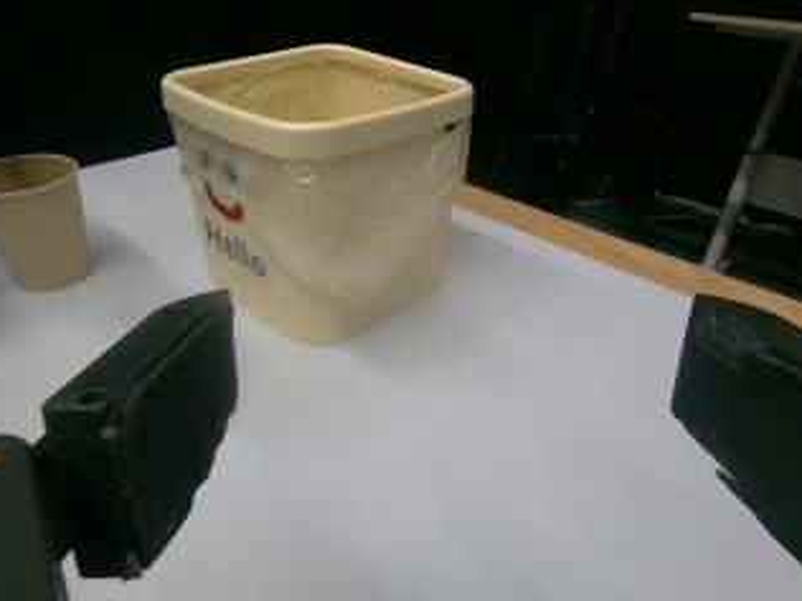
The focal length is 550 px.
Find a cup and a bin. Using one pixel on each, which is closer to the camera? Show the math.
Cup: pixel (26, 221), depth ≈ 36.6 cm
Bin: pixel (321, 285), depth ≈ 33.2 cm
Comparison: 33.2 < 36.6
Closer: bin
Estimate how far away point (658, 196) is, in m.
1.946
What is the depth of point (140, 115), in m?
0.712
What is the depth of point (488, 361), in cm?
35.7
